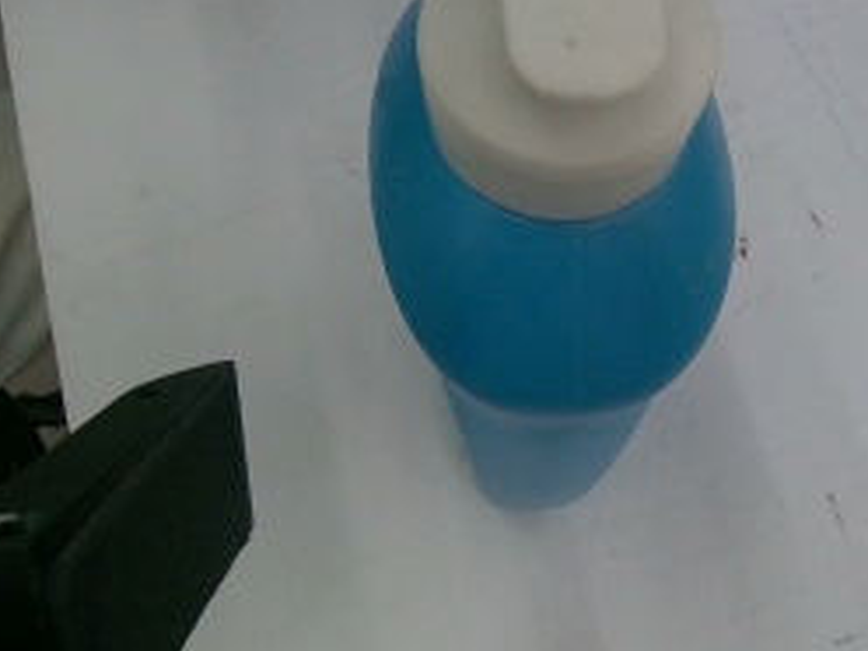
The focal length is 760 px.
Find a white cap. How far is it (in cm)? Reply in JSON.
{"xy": [565, 12], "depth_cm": 7.0}
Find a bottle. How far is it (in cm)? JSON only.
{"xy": [551, 183], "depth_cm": 8.0}
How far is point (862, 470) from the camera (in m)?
0.259
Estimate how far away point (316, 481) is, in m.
0.255
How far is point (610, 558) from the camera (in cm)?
25.0
